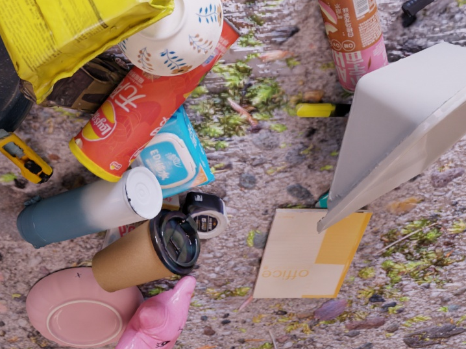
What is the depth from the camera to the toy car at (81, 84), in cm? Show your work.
Edge pixels: (25, 97), (127, 64)
Physical size across the line of sight ~ 11.8 cm
Size in the image = sqrt((127 - 25)**2 + (97 - 64)**2) = 107 px
Focal length ~ 600 px
Distance from the camera = focal length * physical size / size in the image = 600 * 11.8 / 107 = 66.2 cm
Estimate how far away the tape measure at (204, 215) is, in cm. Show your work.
Edge pixels: (204, 193), (204, 239)
Physical size across the line of sight ~ 6.6 cm
Size in the image = 239 - 193 = 46 px
Distance from the camera = focal length * physical size / size in the image = 600 * 6.6 / 46 = 86.1 cm
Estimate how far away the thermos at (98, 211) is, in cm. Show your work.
Edge pixels: (19, 233), (160, 185)
Physical size across the line of sight ~ 19.0 cm
Size in the image = sqrt((160 - 19)**2 + (233 - 185)**2) = 149 px
Distance from the camera = focal length * physical size / size in the image = 600 * 19.0 / 149 = 76.5 cm
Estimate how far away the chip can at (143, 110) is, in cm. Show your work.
Edge pixels: (224, 20), (94, 174)
Physical size across the line of sight ~ 22.2 cm
Size in the image = sqrt((224 - 94)**2 + (174 - 20)**2) = 202 px
Distance from the camera = focal length * physical size / size in the image = 600 * 22.2 / 202 = 65.9 cm
